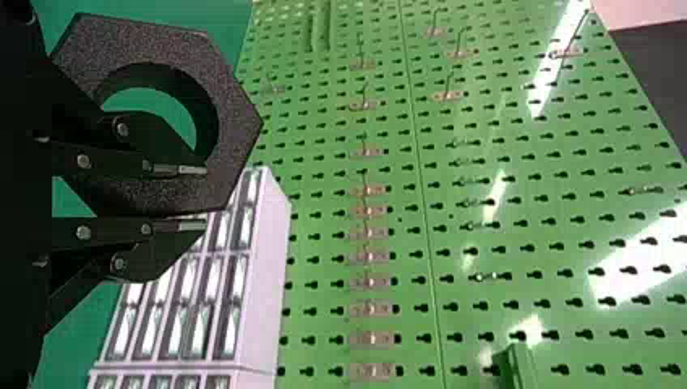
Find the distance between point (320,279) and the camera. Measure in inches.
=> Depth: 26.2 in.
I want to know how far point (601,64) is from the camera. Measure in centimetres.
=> Roughly 80.9 cm.
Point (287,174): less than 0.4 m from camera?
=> No.
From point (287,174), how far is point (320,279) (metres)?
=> It comes to 0.266 m.
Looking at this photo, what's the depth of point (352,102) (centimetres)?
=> The depth is 88.4 cm.
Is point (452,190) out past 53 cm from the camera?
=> Yes.
